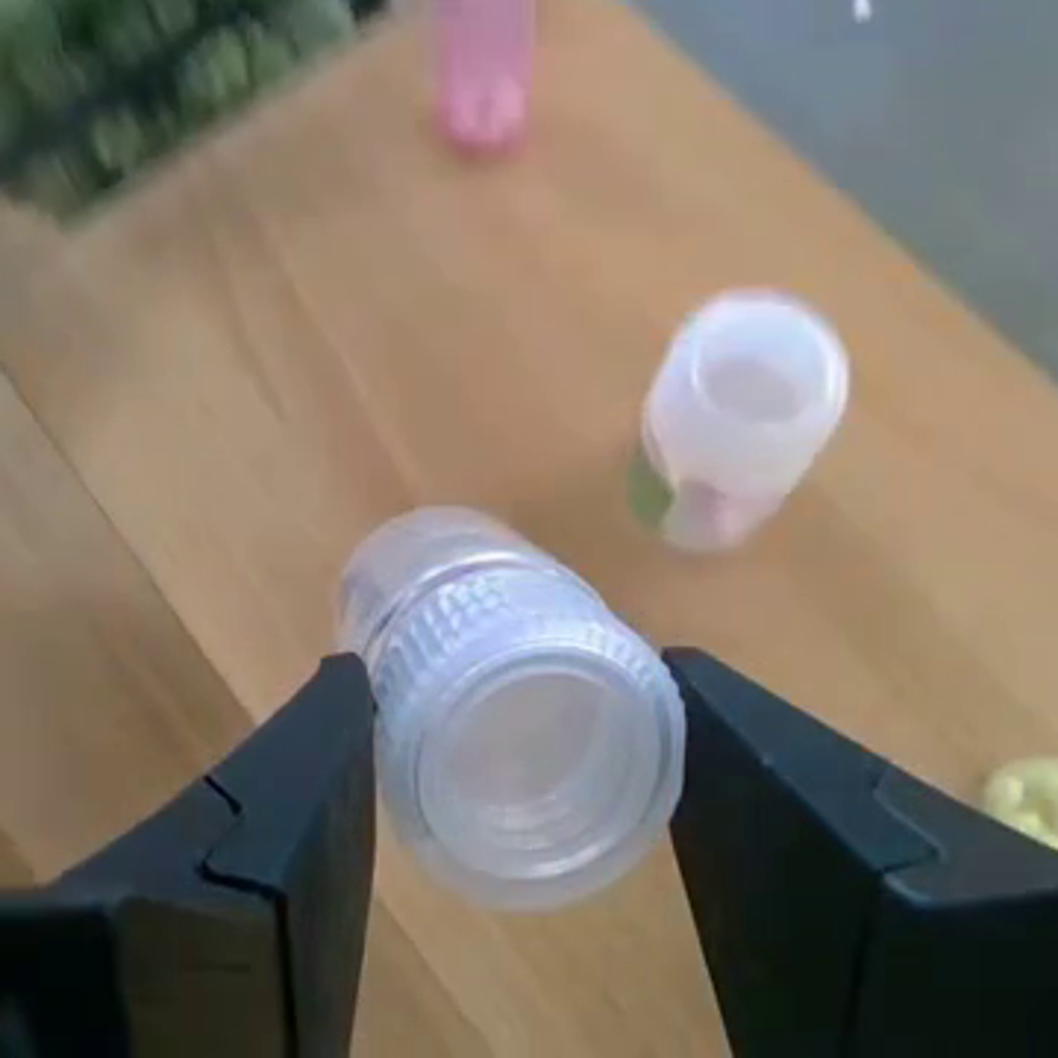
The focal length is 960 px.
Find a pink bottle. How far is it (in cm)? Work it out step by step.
Location: (483, 72)
Opposite edges: (439, 76), (530, 76)
Size in the image = 530 - 439 = 91 px
Physical size ~ 2.3 cm
Depth = focal length * physical size / size in the image = 960 * 2.3 / 91 = 24.3 cm
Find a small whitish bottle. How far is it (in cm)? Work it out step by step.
Location: (745, 407)
Opposite edges: (655, 383), (813, 461)
Size in the image = sqrt((813 - 655)**2 + (461 - 383)**2) = 176 px
Physical size ~ 3.1 cm
Depth = focal length * physical size / size in the image = 960 * 3.1 / 176 = 16.9 cm
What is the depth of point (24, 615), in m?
0.38
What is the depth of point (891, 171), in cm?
123.5
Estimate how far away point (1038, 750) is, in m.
0.20
